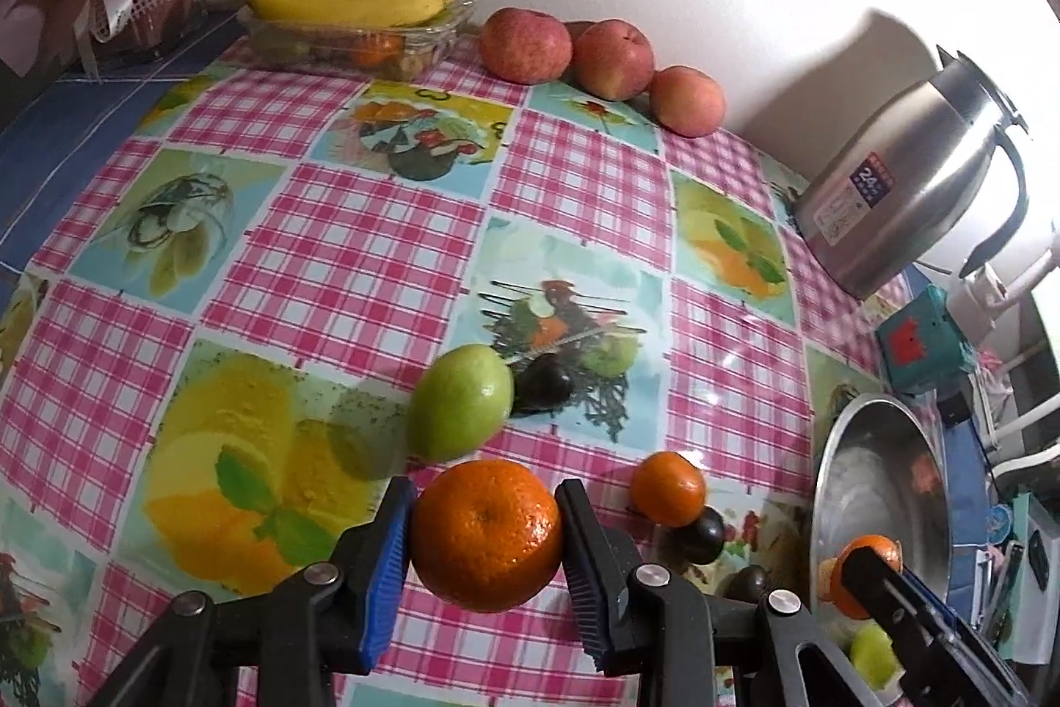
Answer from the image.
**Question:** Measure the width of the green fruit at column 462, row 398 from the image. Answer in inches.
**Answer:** Approx. 1.4 inches.

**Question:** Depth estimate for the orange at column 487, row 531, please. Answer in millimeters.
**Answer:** Approx. 95 millimeters.

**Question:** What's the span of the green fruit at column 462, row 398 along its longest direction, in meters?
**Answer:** Approx. 0.052 meters.

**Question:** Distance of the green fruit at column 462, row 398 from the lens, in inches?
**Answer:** Approx. 6.8 inches.

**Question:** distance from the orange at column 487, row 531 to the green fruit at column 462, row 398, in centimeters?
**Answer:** Approx. 8.2 centimeters.

